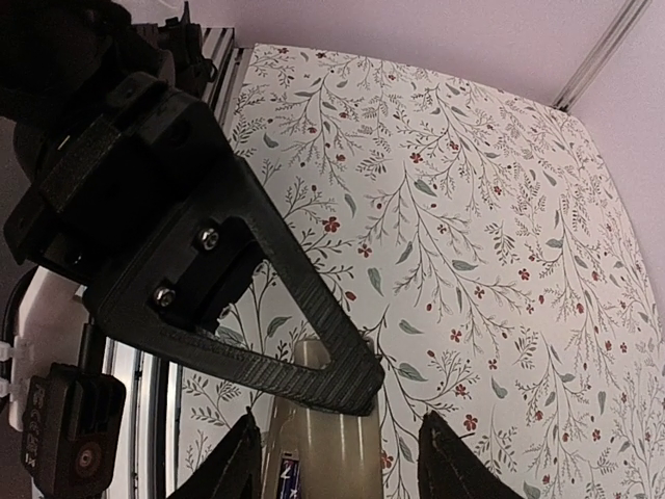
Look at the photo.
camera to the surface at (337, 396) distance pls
89 millimeters
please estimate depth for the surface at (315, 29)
553 millimeters
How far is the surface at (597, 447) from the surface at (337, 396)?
447 millimeters
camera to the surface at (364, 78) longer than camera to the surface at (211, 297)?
Yep
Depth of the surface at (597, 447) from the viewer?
307 millimeters
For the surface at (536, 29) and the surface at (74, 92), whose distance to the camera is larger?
The surface at (536, 29)
